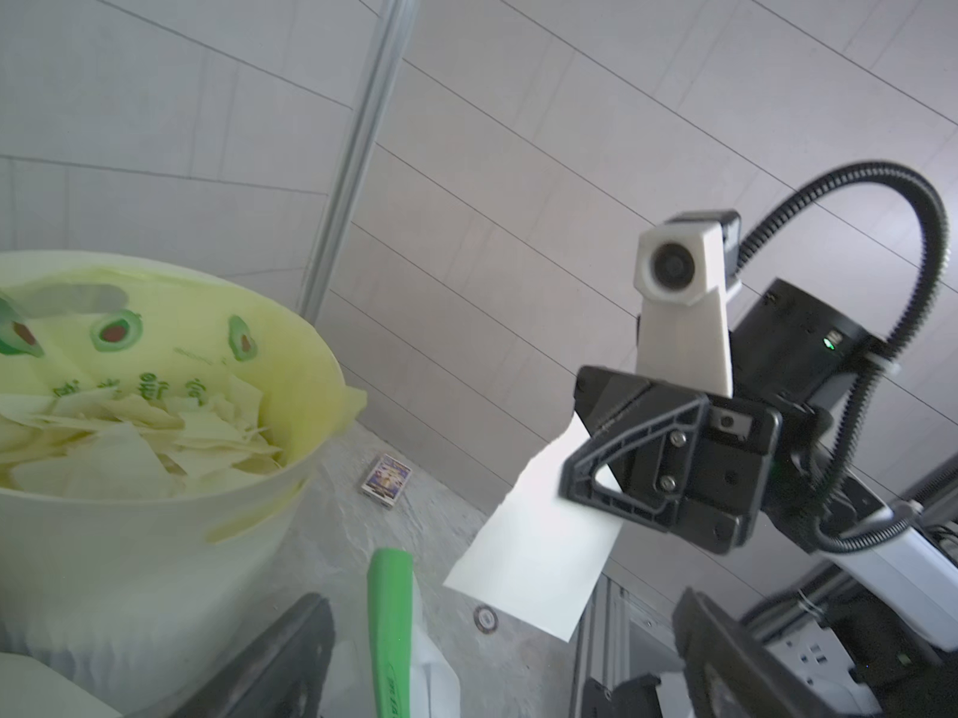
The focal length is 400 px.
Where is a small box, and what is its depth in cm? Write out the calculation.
Position in the image: (388, 477)
Edge pixels: (375, 498), (398, 461)
Apparent span = √((398 - 375)² + (498 - 461)²) = 44 px
Actual span ≈ 7.6 cm
Depth = focal length × actual span / apparent span = 400 × 7.6 / 44 = 69.1 cm
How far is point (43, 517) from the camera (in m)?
0.198
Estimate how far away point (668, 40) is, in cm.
52.0
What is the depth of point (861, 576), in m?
0.311
